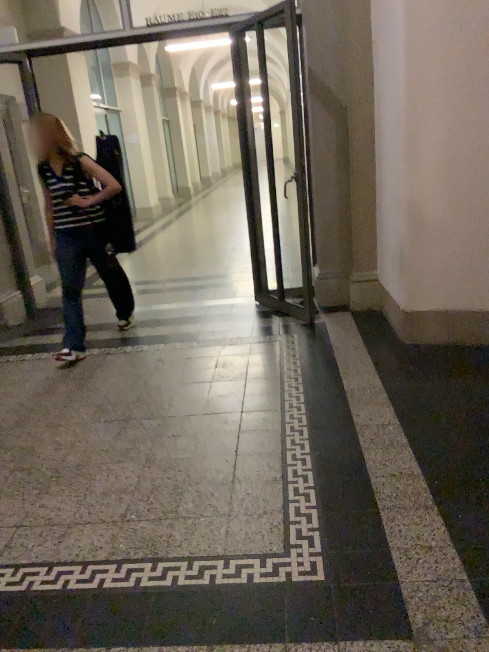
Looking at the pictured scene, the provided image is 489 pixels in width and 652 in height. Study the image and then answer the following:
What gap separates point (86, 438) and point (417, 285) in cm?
208

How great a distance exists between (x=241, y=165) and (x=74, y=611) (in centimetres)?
355

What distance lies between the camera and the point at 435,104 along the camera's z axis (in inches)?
116

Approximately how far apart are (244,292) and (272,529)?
305 centimetres

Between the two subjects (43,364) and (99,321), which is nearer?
(43,364)

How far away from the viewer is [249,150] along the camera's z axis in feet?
14.4

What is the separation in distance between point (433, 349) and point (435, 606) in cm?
195

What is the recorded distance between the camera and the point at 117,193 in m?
3.82

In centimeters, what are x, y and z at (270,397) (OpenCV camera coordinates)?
(14, 41, 288)

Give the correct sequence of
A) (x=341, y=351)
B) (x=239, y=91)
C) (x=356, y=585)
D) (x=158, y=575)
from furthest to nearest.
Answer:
(x=239, y=91) > (x=341, y=351) > (x=158, y=575) > (x=356, y=585)

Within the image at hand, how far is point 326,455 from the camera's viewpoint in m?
2.31

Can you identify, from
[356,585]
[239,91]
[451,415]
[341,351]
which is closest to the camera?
[356,585]

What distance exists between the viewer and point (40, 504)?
2.18m

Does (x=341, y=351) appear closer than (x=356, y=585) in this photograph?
No

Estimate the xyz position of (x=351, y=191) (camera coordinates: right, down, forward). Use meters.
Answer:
(0.80, -0.95, 4.04)

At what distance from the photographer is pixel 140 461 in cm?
242

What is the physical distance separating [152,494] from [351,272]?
8.43 ft

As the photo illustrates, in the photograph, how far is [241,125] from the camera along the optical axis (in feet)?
14.5

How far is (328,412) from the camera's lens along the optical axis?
2660mm

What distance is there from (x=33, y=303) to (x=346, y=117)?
2.91 m

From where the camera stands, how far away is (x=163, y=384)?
3.17 meters

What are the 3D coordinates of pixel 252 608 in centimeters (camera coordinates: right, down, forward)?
(3, 84, 158)

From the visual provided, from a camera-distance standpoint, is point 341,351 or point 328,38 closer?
point 341,351
